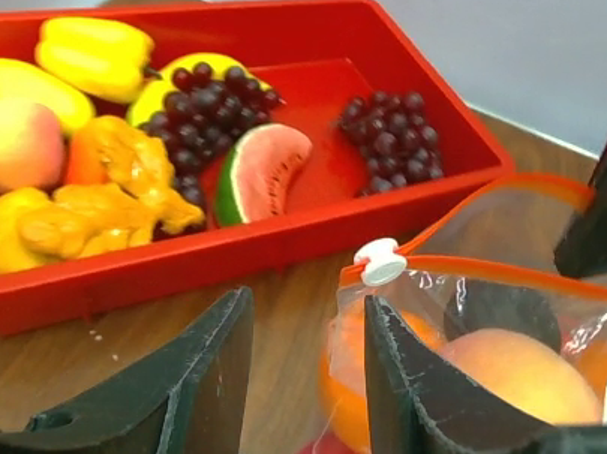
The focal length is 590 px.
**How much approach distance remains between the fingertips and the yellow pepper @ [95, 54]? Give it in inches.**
13.5 in.

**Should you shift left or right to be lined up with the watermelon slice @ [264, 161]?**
Left.

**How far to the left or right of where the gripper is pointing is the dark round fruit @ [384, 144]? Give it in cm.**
5.1 cm right.

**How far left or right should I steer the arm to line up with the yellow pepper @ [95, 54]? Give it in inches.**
7.7 in left.

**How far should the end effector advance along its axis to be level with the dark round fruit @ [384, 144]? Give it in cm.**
31.6 cm.

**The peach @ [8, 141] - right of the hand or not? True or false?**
False.

